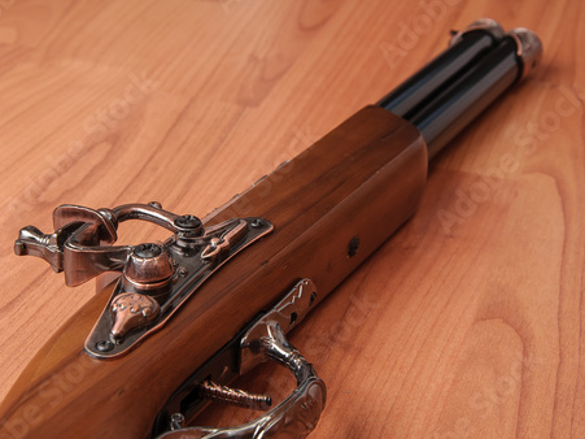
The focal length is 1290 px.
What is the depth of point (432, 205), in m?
0.541
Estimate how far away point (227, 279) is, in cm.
43.0
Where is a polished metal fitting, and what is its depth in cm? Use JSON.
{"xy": [527, 50], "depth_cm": 60.2}
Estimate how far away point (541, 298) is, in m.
0.495
